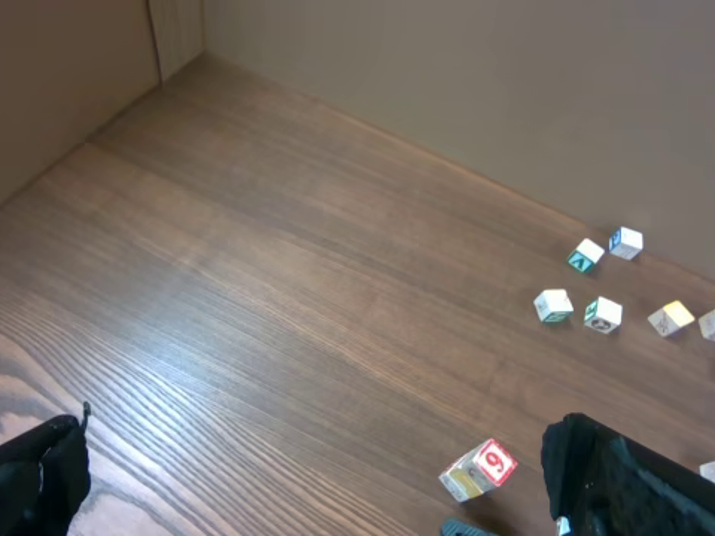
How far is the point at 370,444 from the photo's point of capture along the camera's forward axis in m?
0.50

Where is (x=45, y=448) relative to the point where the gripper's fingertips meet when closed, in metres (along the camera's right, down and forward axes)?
(-0.046, -0.003, -0.017)

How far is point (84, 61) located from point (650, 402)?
2.662 feet

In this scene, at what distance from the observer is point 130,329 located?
1.693ft

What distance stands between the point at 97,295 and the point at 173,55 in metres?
0.43

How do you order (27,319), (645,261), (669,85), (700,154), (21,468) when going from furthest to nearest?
(645,261) → (700,154) → (669,85) → (27,319) → (21,468)

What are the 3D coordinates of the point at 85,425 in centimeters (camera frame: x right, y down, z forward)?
(-26.6, 15.4, 45.2)

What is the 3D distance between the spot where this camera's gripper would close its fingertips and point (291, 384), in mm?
436

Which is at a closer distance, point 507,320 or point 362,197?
point 507,320

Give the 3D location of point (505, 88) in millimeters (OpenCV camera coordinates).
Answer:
(193, -235, 644)

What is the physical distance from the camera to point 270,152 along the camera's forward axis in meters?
0.71

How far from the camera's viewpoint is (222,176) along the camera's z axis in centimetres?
66.4

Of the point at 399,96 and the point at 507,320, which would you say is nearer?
the point at 507,320

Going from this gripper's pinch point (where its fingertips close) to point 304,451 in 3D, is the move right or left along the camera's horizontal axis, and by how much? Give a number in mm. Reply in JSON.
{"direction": "left", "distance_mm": 46}

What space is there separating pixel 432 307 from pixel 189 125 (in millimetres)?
445

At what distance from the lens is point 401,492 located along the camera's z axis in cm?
47.8

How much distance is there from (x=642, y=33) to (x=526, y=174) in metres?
0.23

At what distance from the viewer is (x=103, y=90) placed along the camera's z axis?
64.8 cm

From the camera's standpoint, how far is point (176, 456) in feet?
1.49

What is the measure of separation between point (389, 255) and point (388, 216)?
67 millimetres

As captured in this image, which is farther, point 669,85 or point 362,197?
point 362,197

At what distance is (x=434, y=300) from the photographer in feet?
2.01

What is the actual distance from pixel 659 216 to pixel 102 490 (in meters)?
0.75

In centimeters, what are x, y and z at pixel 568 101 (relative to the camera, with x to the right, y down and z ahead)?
(26.3, -20.8, 62.3)

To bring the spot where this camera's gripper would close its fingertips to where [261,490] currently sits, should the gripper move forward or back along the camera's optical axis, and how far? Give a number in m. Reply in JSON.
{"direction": "forward", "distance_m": 0.359}

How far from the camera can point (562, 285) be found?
0.66 m

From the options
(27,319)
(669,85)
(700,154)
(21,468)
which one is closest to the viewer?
(21,468)
